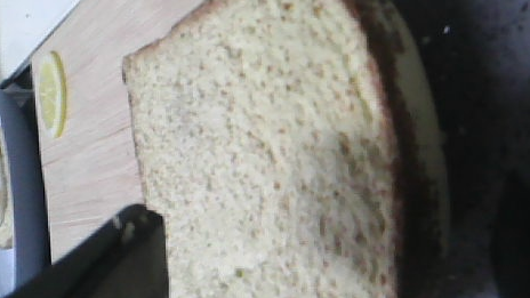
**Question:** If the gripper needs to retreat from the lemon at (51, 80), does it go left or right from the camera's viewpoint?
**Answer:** right

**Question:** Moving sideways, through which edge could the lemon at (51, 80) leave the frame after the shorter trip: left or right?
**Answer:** left

